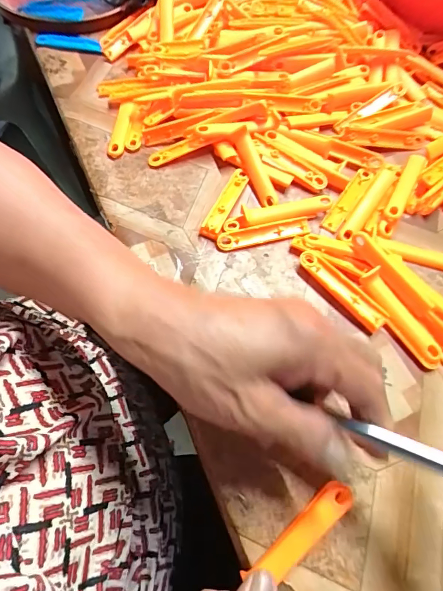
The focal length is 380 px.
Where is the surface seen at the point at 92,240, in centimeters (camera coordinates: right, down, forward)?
(-6.7, -2.9, 20.0)

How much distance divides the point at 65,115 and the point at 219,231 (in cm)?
19.2

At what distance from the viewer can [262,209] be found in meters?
0.31

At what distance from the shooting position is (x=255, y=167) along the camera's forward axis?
0.33 m

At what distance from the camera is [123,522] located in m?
0.25

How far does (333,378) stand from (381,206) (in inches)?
7.79

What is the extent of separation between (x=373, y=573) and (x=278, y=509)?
6.1 cm

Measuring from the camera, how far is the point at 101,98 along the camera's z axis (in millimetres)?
370

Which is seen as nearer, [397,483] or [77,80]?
[397,483]

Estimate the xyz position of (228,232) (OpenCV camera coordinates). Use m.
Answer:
(0.006, -0.050, 0.306)

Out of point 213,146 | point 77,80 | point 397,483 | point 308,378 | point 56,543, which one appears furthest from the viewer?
point 77,80

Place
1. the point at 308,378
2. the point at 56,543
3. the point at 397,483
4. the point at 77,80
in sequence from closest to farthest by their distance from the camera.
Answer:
the point at 308,378 < the point at 56,543 < the point at 397,483 < the point at 77,80

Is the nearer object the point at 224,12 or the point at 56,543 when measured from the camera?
the point at 56,543

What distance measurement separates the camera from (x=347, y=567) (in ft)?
0.71

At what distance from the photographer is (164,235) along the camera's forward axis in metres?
0.31

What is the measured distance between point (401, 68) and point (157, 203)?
0.29 meters

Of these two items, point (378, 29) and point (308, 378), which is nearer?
point (308, 378)

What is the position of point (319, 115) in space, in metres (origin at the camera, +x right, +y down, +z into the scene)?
(0.091, -0.168, 0.358)

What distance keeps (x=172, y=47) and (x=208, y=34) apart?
0.04m

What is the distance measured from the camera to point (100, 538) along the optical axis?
0.768 ft

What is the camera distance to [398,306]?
0.28 metres

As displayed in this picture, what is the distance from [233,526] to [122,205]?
0.25 meters

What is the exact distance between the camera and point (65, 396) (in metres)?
0.25
